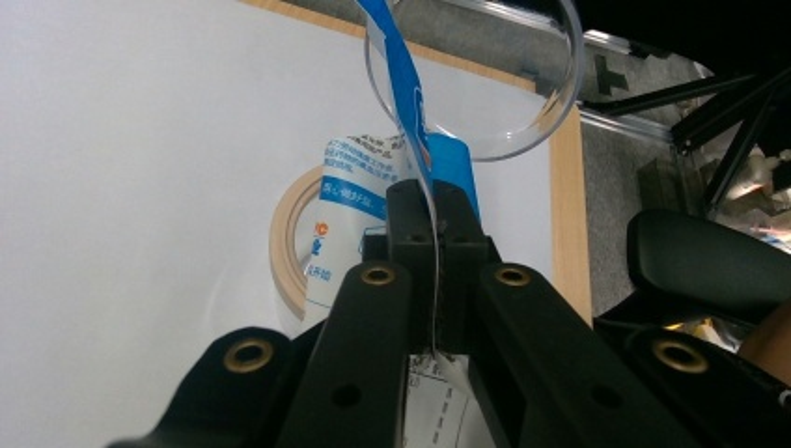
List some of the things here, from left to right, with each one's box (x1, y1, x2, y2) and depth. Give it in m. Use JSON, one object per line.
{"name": "beige tape roll", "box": [269, 166, 323, 319], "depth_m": 0.153}
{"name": "black chair", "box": [575, 0, 791, 213], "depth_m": 1.246}
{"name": "black chair", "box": [599, 209, 791, 329], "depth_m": 0.372}

